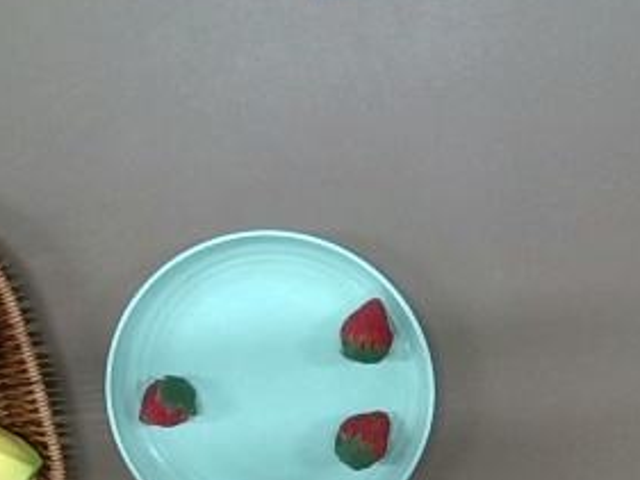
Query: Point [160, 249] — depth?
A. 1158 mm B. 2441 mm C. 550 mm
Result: C
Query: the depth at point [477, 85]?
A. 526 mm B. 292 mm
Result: A
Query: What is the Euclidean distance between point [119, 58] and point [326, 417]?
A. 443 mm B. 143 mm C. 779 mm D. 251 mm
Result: D
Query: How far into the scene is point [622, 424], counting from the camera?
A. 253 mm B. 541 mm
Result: B
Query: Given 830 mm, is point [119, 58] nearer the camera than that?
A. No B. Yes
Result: B
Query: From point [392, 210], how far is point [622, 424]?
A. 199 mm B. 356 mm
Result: A
